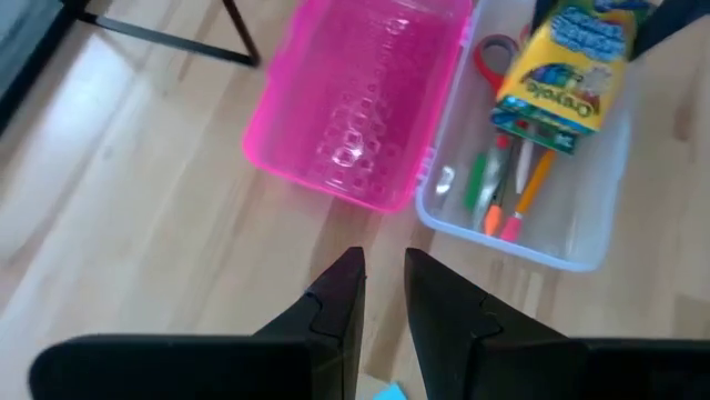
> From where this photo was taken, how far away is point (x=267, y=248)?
Looks like 293 mm.
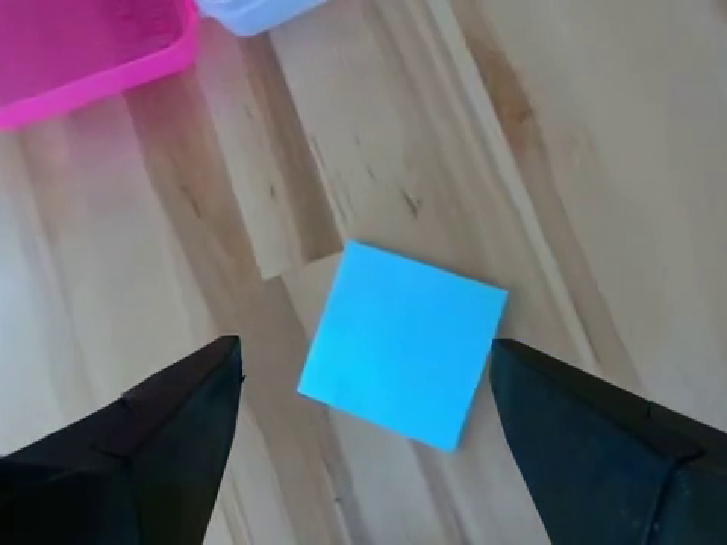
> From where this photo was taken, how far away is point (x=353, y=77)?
Looks like 246 mm.
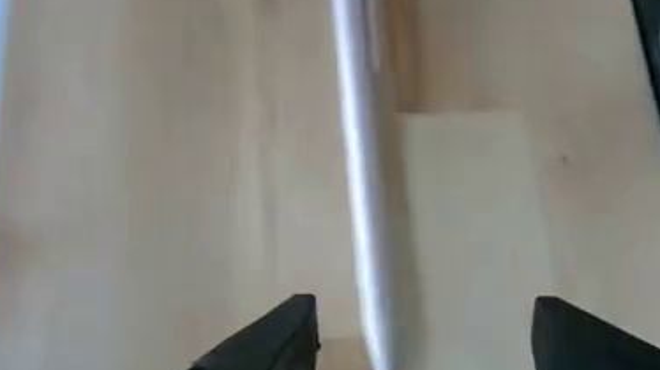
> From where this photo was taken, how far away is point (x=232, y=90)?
Looks like 188 mm.
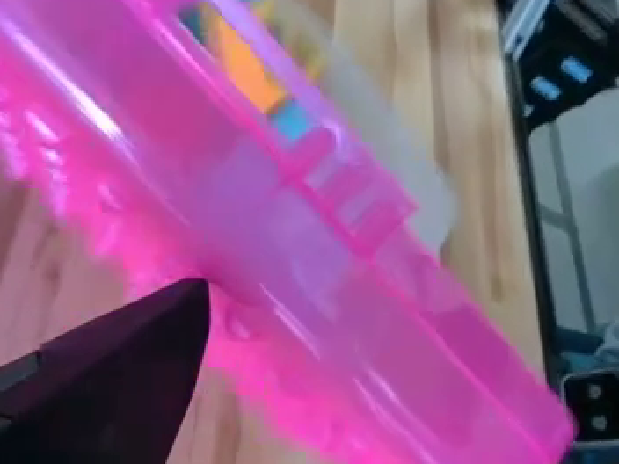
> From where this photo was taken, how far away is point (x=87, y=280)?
Looks like 229 mm.
